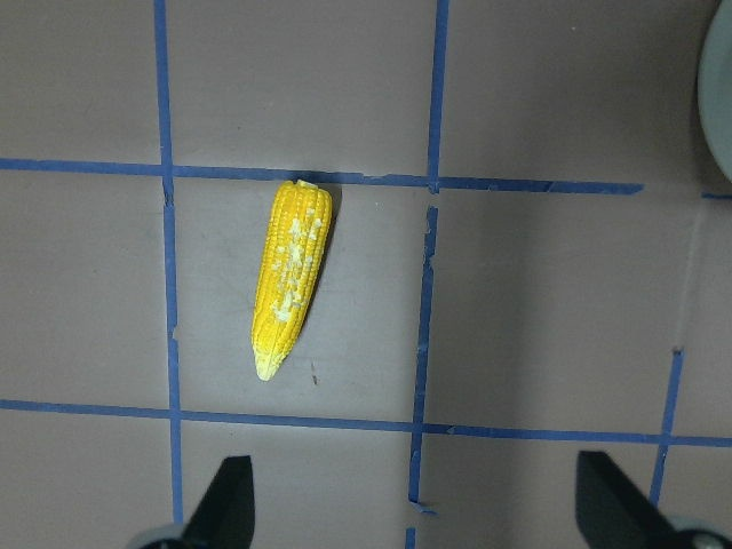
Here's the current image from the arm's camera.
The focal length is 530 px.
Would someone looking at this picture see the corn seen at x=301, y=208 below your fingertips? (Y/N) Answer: N
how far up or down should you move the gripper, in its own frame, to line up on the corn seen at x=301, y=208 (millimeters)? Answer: 84 mm up
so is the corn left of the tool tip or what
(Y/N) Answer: Y
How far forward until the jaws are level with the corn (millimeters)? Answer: 287 mm
